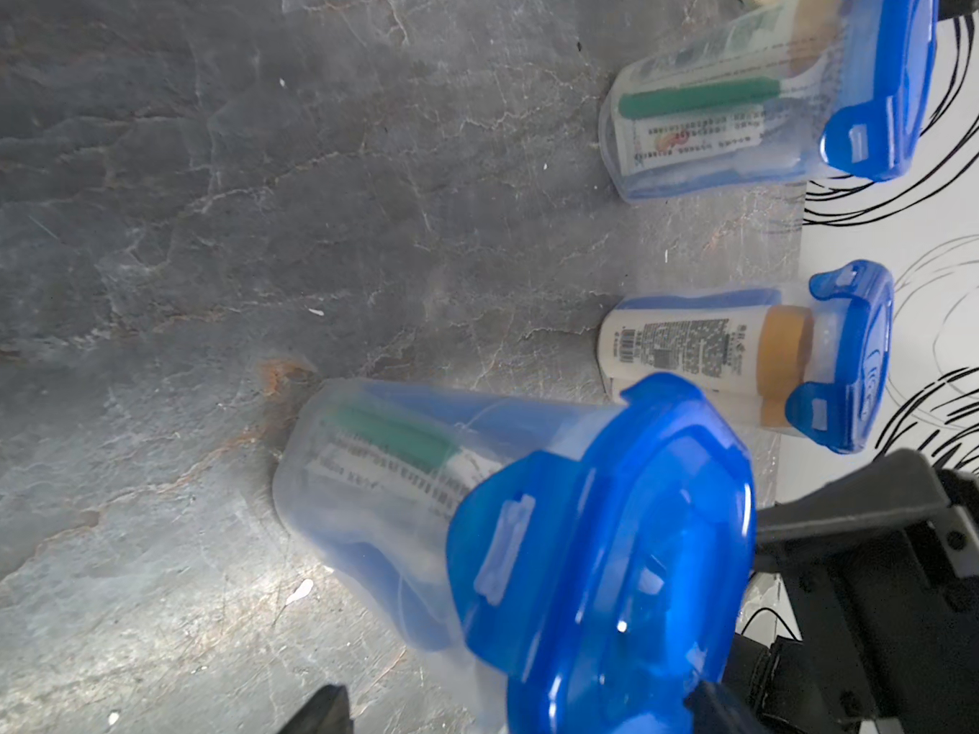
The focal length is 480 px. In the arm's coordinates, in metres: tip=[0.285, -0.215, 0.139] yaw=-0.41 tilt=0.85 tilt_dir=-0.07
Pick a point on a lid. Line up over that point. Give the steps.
Lid: at (601, 588)
Going straight down, the gripper lands at: (517, 700)
Offset right in the picture ≈ 0.008 m
Offset up in the picture ≈ 0.025 m
Picture right, in the arm's axes = (cos(yaw), sin(yaw)) = (cos(-0.41), sin(-0.41)) = (0.917, -0.399)
Picture up, in the arm's axes = (-sin(yaw), cos(yaw)) = (0.399, 0.917)
Move = offset right × picture right + offset up × picture up = 0.008 × (0.917, -0.399) + 0.025 × (0.399, 0.917) = (0.017, 0.020) m
Target = tip + move = (0.285, -0.215) + (0.017, 0.020) = (0.302, -0.195) m
Distance to move = √(0.017² + 0.020²) = 0.026 m
Lined up already (within 0.02 m)? 0.026 ≥ 0.02, so no
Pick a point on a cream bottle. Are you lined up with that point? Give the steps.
Cream bottle: at (691, 350)
Going straight down, the gripper lands at: (517, 700)
Offset right in the picture ≈ 0.207 m
Offset up in the picture ≈ 0.051 m
Picture right, in the arm's axes = (cos(yaw), sin(yaw)) = (cos(-0.41), sin(-0.41)) = (0.917, -0.399)
Picture up, in the arm's axes = (-sin(yaw), cos(yaw)) = (0.399, 0.917)
Move = offset right × picture right + offset up × picture up = 0.207 × (0.917, -0.399) + 0.051 × (0.399, 0.917) = (0.210, -0.036) m
Target = tip + move = (0.285, -0.215) + (0.210, -0.036) = (0.495, -0.251) m
Distance to move = √(0.210² + (-0.036)²) = 0.213 m
Lined up (within 0.02 m)? 0.213 ≥ 0.02, so no
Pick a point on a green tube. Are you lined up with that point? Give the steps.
Green tube: at (698, 101)
Going straight down, the gripper lands at: (517, 700)
Offset right in the picture ≈ 0.204 m
Offset up in the picture ≈ 0.168 m
Picture right, in the arm's axes = (cos(yaw), sin(yaw)) = (cos(-0.41), sin(-0.41)) = (0.917, -0.399)
Picture up, in the arm's axes = (-sin(yaw), cos(yaw)) = (0.399, 0.917)
Move = offset right × picture right + offset up × picture up = 0.204 × (0.917, -0.399) + 0.168 × (0.399, 0.917) = (0.254, 0.073) m
Target = tip + move = (0.285, -0.215) + (0.254, 0.073) = (0.539, -0.142) m
Distance to move = √(0.254² + 0.073²) = 0.264 m
Lined up (within 0.02 m)? 0.264 ≥ 0.02, so no
